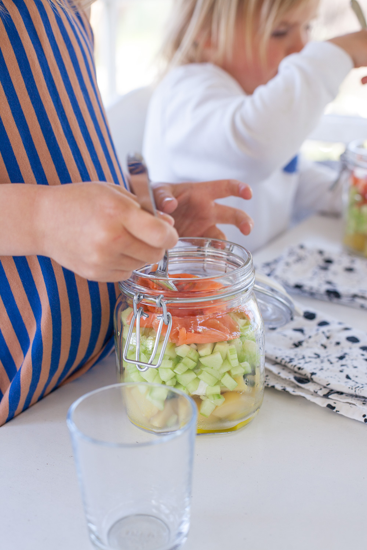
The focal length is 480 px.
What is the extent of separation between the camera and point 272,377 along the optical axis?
1.45ft

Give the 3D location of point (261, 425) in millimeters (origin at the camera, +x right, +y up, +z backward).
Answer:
(63, -121, -387)

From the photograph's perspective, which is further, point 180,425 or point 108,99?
point 108,99

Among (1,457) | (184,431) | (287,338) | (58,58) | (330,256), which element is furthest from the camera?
(330,256)

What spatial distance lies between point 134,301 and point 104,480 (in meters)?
0.13

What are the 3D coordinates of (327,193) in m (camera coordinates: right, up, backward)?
(0.31, 0.18, -1.04)

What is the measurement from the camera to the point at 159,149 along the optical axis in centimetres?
100

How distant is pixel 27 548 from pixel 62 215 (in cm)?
19

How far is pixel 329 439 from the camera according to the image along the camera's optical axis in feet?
1.22

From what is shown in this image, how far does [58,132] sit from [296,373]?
30 centimetres

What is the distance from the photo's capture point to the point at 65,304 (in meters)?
0.40

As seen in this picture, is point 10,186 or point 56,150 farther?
point 56,150

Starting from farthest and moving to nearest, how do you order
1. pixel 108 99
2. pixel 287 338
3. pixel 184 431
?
pixel 108 99
pixel 287 338
pixel 184 431

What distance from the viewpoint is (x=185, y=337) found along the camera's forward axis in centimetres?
34

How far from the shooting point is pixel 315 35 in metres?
1.35

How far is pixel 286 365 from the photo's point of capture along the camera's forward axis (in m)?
0.44

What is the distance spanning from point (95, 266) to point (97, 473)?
11 centimetres

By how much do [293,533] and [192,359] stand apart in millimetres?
122

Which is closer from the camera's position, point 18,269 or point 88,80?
point 18,269

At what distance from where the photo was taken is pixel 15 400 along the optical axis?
39 centimetres

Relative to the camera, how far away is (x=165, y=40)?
41.1 inches

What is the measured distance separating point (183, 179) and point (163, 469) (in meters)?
0.81

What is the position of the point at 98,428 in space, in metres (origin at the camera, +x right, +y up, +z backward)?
(-0.05, -0.10, -0.30)
